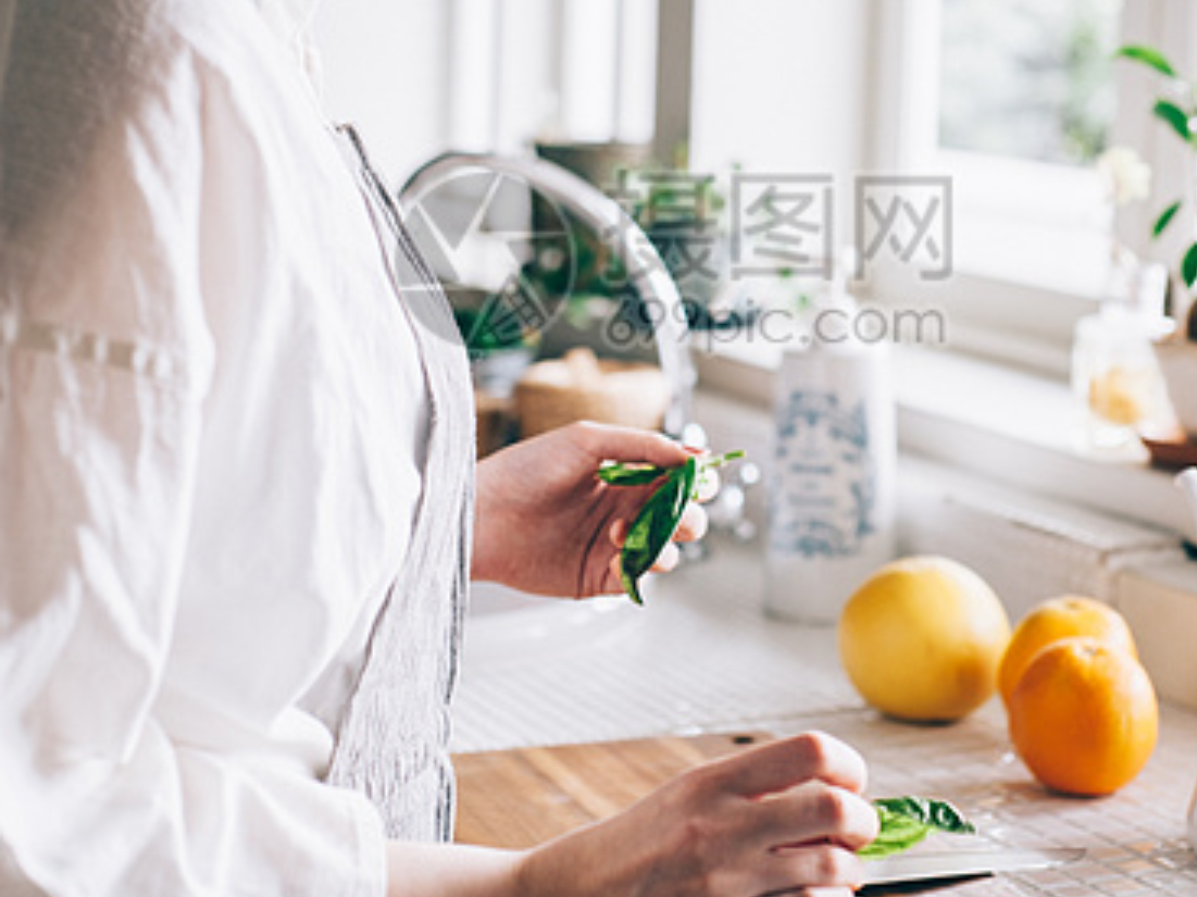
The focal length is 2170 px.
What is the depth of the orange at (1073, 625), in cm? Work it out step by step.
Edge pixels: (997, 684), (1130, 631)
Real size ≈ 9.4 cm
Apparent size = √((1130 − 997)² + (684 − 631)²) = 143 px
Depth = focal length × real size ÷ apparent size = 2170 × 9.4 ÷ 143 = 142.6 cm
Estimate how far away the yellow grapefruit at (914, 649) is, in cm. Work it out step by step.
Edge pixels: (836, 640), (1010, 640)
Real size ≈ 11.8 cm
Apparent size = 1010 − 836 = 174 px
Depth = focal length × real size ÷ apparent size = 2170 × 11.8 ÷ 174 = 147.2 cm
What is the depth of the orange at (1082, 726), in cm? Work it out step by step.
Edge pixels: (1082, 637), (1082, 796)
Real size ≈ 9.7 cm
Apparent size = 796 − 637 = 159 px
Depth = focal length × real size ÷ apparent size = 2170 × 9.7 ÷ 159 = 132.4 cm
